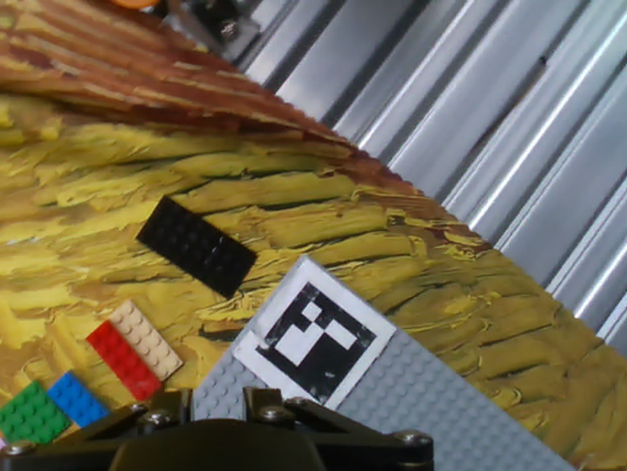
Input: Say the depth of the black Lego block seen at x=176, y=232. Report lengths in millimetres.
Output: Somewhere near 340 millimeters.
Input: I'm wondering whether the black Lego block seen at x=176, y=232 is less wide than 15 millimeters.
Output: no
Input: longest dimension the black Lego block seen at x=176, y=232
Report lengths in millimetres.
Output: Around 63 millimeters, longest side.
Input: distance camera the green block seen at x=29, y=418
Report lengths in millimetres.
Output: The depth is 333 millimeters.
